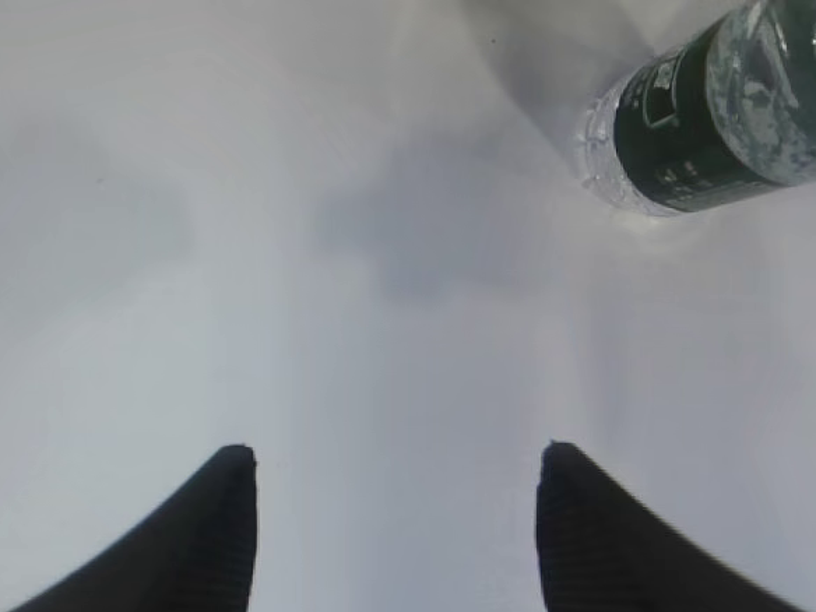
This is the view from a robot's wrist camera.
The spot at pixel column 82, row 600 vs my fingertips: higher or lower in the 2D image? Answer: Lower.
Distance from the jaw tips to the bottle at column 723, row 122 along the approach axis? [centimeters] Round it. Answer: 10cm.
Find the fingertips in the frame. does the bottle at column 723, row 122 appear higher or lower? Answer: Higher.
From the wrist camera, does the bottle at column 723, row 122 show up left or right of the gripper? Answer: Right.
